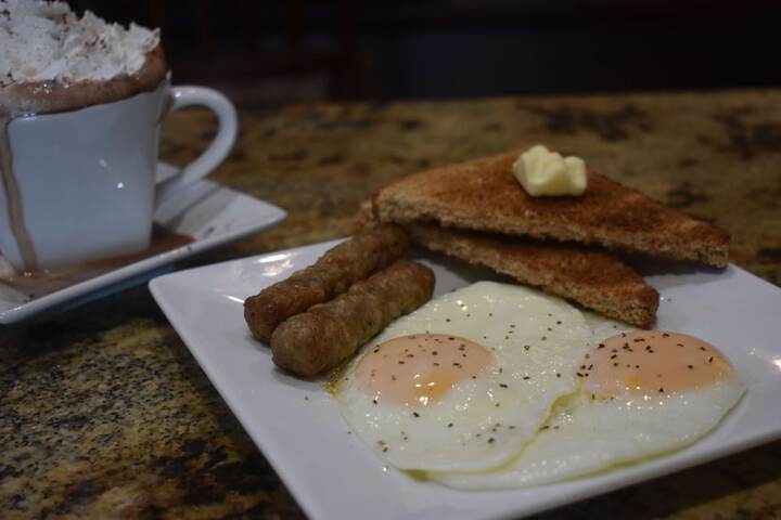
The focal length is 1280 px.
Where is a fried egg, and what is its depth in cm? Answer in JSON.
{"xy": [622, 411], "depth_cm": 40.6}
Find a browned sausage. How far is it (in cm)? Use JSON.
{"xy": [349, 319], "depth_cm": 44.6}
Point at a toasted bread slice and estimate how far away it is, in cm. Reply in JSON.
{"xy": [550, 215], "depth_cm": 50.7}
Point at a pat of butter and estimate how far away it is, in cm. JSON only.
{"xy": [550, 172], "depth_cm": 51.6}
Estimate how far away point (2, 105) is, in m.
0.464
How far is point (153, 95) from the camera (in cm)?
50.2
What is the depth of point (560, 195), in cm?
51.9
